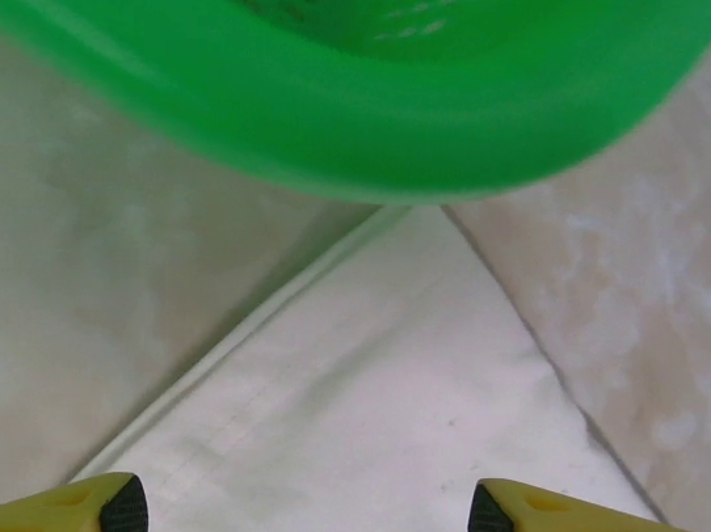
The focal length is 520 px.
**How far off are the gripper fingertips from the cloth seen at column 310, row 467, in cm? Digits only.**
6.6

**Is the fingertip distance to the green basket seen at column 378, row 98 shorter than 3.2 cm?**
nope

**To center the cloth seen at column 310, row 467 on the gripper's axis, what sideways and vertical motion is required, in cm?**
0.1 right, 4.0 down

